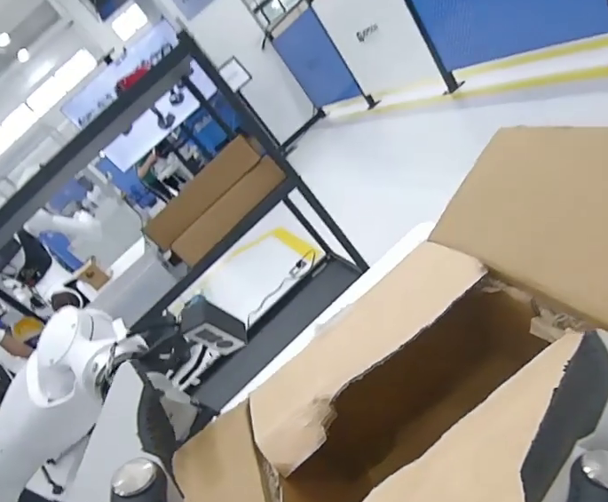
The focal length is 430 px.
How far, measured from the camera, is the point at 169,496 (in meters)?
0.08

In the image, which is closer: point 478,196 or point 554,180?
point 554,180

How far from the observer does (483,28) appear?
97.79 inches

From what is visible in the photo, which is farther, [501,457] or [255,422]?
[255,422]

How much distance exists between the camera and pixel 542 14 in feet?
7.04

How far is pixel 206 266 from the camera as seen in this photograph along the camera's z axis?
3.195 feet

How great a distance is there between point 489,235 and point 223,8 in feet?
13.17

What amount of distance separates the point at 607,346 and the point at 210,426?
1.336ft

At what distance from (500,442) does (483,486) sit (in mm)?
24

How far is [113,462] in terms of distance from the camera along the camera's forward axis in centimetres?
8.9

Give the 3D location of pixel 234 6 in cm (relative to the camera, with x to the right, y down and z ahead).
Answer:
(-55.0, -192.8, 379.9)

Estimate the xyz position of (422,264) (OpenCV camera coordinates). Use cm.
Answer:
(10.2, 1.4, 37.5)

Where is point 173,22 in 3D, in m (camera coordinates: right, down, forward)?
(-1.003, -1.740, 3.730)

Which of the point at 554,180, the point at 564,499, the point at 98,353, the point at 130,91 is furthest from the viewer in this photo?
the point at 130,91

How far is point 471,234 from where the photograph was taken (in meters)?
0.35

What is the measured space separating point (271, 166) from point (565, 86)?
74.91 inches

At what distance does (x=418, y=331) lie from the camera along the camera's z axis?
30.9cm

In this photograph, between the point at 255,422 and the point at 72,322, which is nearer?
the point at 255,422

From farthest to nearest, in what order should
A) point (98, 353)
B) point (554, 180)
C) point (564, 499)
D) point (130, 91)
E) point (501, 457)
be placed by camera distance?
point (130, 91) → point (98, 353) → point (554, 180) → point (501, 457) → point (564, 499)

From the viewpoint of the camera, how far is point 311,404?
13.03 inches

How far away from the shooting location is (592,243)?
0.24 m

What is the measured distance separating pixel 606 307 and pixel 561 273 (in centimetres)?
4.2

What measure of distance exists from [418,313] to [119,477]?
0.899ft
